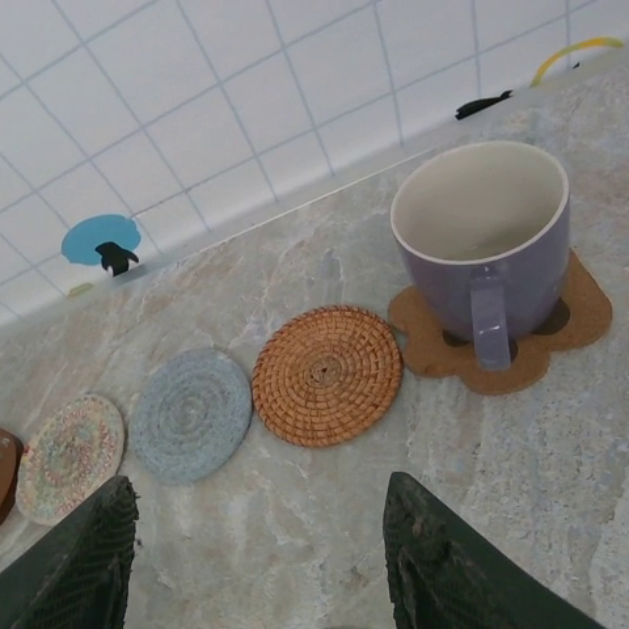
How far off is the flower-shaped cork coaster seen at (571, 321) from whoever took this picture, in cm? 29.3
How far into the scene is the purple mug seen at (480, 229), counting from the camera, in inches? 12.9
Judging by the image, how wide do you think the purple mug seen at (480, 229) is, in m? 0.107
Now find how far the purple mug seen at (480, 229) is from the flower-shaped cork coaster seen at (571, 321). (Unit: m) 0.078
